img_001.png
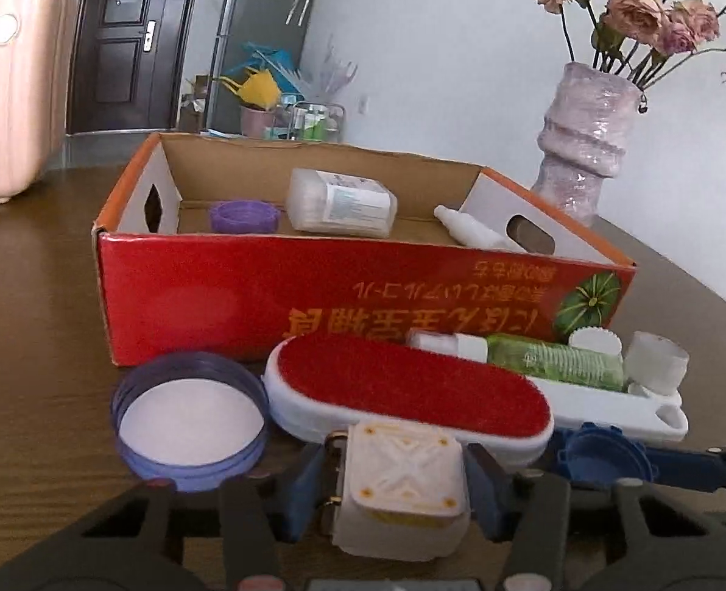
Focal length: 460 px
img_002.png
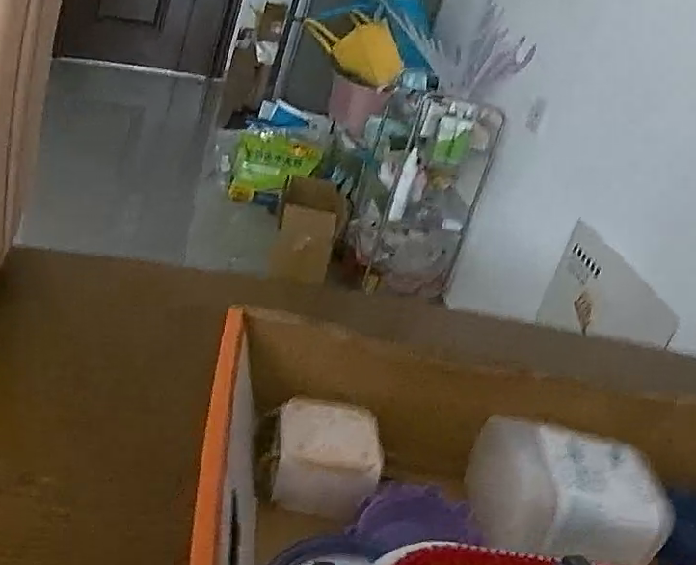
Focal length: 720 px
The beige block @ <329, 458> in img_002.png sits 290mm from the camera.
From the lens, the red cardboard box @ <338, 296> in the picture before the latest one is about 215mm away.
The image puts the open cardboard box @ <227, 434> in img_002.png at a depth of 230mm.
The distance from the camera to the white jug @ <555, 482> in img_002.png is 288mm.
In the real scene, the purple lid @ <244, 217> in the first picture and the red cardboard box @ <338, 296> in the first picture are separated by 155mm, point to point.
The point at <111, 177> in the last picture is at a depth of 2708mm.
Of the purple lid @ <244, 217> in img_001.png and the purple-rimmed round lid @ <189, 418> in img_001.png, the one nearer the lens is the purple-rimmed round lid.
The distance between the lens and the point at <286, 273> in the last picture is 2088mm.
